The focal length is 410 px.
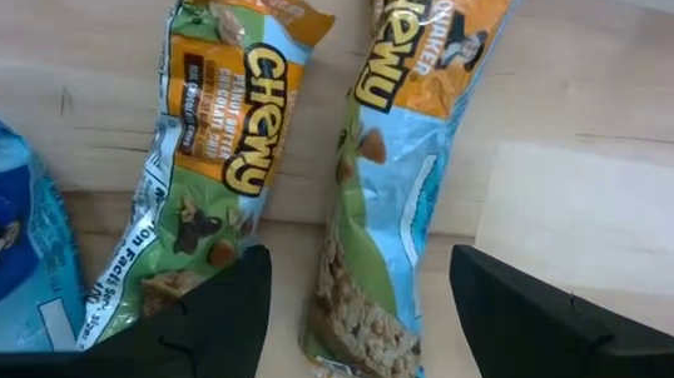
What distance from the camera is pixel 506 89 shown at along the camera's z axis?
0.12 meters

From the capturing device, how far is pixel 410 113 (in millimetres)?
91

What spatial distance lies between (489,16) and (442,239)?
6.7cm

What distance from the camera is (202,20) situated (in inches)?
3.40

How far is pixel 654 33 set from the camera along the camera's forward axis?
0.13 meters

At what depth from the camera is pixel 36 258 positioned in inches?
3.76

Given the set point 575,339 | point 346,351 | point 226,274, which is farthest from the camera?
point 346,351

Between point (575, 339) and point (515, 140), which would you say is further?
point (515, 140)

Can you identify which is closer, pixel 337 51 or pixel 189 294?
pixel 189 294

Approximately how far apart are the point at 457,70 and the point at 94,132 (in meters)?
0.09

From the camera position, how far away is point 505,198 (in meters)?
0.13

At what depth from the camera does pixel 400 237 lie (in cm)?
10.3

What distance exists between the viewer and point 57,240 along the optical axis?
0.10 metres

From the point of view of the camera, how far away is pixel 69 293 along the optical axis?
105mm

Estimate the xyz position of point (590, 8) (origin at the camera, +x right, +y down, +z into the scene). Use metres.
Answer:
(0.075, -0.053, 0.122)

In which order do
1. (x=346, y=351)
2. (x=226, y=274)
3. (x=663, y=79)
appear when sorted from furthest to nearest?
(x=663, y=79) → (x=346, y=351) → (x=226, y=274)

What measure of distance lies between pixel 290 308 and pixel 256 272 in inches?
1.65

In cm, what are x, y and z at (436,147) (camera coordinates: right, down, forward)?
(2.4, -1.0, 9.8)

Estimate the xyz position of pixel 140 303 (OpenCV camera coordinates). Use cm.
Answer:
(-4.9, 2.9, 10.0)

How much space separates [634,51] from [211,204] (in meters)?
0.13

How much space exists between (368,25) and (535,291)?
0.08 m

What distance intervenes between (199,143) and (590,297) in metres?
0.14
